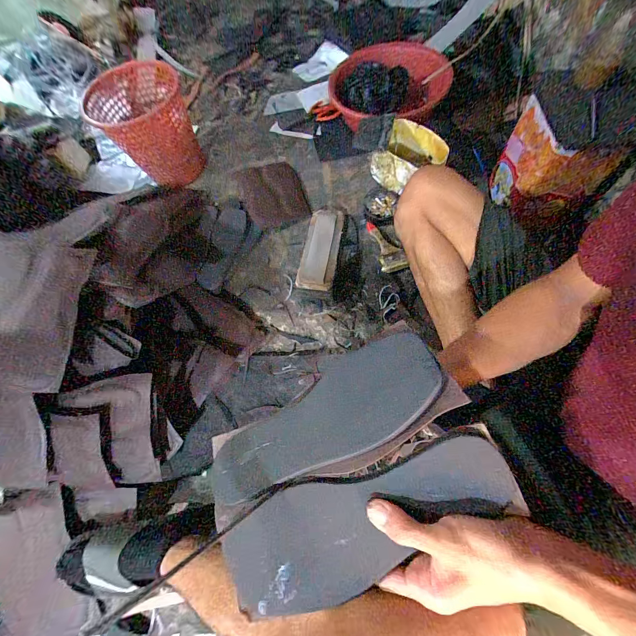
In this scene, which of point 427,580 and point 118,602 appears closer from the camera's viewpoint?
point 427,580

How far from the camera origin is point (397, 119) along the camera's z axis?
2.400ft

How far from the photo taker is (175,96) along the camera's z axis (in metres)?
0.927

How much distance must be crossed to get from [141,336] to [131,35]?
147.6cm

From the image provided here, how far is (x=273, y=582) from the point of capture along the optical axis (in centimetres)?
24.0

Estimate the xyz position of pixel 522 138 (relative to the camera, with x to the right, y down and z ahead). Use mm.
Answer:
(427, -375, 609)

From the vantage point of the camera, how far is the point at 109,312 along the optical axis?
564 mm

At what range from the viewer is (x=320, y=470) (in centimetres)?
25.6

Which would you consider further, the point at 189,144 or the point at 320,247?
the point at 189,144

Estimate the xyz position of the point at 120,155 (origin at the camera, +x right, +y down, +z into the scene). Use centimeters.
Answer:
(-68.9, -56.6, 101.5)

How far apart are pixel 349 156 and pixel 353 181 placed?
7.1cm

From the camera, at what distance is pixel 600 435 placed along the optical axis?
0.298 metres

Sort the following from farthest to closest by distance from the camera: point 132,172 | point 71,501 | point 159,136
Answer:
point 132,172 → point 159,136 → point 71,501

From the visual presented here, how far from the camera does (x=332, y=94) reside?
0.888 metres

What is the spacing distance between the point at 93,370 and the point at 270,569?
0.485m

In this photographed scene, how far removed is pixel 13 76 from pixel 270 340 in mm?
1586

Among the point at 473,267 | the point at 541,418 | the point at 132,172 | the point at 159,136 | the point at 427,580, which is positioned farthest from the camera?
the point at 132,172

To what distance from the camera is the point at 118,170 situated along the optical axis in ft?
3.404

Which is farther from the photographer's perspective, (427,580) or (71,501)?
(71,501)

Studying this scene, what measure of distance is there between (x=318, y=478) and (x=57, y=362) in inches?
20.77

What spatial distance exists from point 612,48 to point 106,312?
99.6cm

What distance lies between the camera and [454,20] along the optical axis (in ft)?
2.873

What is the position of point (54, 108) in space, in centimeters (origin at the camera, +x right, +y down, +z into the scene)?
(-104.3, -83.0, 115.5)
